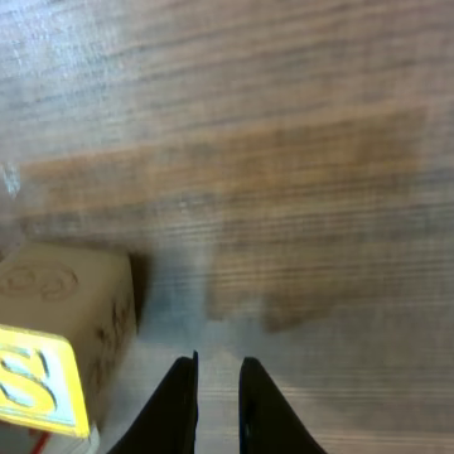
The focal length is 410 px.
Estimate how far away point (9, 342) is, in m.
0.076
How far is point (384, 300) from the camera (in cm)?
9.3
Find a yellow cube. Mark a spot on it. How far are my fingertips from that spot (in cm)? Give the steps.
Where the fingertips would meet: pixel (217, 376), depth ≈ 9.5 cm
Yellow cube: pixel (35, 333), depth ≈ 7.5 cm
Forward = object depth - fingertip depth = 7.5 - 9.5 = -2.0 cm
Right of the fingertips ≈ -3.3 cm
Down from the fingertips ≈ -1.5 cm
Distance = √(forward² + right² + down²) = √((-2.0)² + (-3.3)² + (-1.5)²) = 4.1 cm
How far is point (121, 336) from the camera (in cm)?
10.0
